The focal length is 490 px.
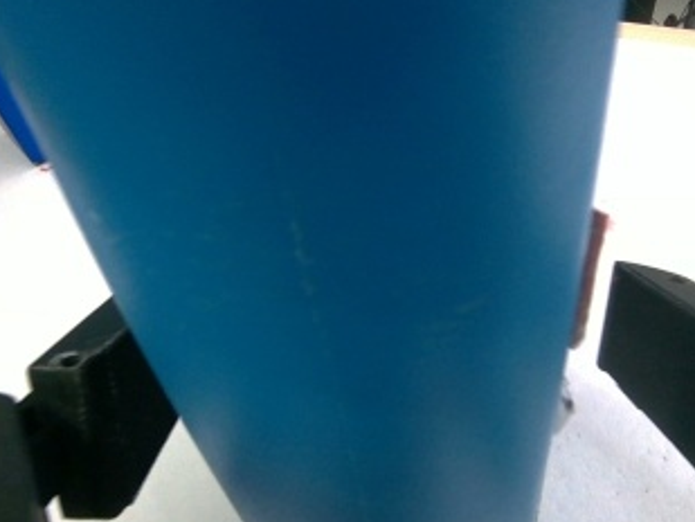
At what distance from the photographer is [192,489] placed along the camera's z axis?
14.7cm

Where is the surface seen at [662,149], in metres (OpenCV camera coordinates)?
(0.156, -0.055, 0.237)

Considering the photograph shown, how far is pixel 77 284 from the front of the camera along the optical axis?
0.760 ft

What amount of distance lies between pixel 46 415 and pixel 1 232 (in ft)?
0.868

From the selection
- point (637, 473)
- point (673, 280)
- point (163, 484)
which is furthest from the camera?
point (163, 484)

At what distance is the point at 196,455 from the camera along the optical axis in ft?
0.508

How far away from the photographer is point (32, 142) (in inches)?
13.02

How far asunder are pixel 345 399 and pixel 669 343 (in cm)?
5.7

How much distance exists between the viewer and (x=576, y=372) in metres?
0.154

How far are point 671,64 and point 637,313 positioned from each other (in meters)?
0.298

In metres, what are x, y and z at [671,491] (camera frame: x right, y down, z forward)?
(0.084, 0.060, 0.124)

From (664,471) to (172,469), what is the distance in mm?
142

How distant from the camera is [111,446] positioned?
0.228 ft

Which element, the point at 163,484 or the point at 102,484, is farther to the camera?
the point at 163,484

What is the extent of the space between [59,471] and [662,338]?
0.314 feet

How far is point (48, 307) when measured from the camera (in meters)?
0.223

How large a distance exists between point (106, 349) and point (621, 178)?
231 millimetres

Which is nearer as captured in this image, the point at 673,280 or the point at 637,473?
the point at 673,280

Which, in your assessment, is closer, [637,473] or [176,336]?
[176,336]

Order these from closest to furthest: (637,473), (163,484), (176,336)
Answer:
(176,336), (637,473), (163,484)

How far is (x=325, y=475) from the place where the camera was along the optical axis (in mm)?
67

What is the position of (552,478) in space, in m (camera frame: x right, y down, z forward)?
(0.056, 0.059, 0.132)

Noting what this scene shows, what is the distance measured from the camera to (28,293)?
233 millimetres
